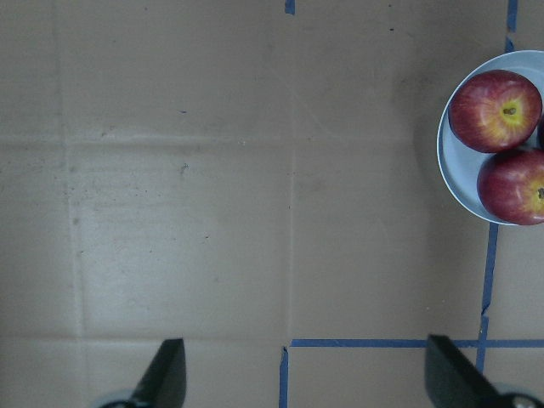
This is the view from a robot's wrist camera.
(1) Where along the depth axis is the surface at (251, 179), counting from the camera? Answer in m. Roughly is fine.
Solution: 0.44
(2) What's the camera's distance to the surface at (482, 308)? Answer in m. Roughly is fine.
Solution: 0.47
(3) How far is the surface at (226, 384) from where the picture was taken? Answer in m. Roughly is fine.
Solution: 0.48
